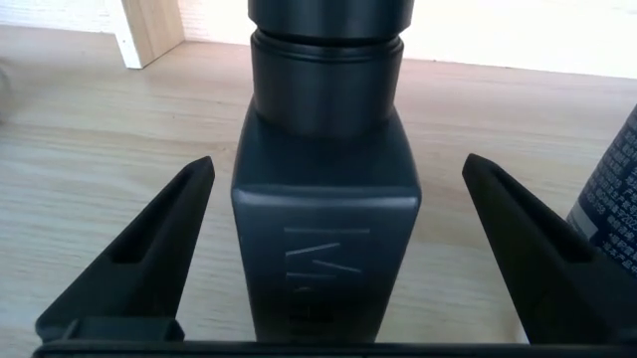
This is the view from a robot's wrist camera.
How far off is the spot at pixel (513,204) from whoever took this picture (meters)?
The depth is 0.093 meters.
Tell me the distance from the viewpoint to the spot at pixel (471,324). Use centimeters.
Close to 14.1 centimeters.
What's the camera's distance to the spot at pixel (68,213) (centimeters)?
Looks like 18.3 centimeters.
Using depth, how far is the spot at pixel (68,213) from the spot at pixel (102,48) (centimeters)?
Roughly 29.8 centimeters.
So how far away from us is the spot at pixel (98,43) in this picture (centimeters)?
About 40.2 centimeters from the camera.
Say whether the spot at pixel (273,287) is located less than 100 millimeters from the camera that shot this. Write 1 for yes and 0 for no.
1
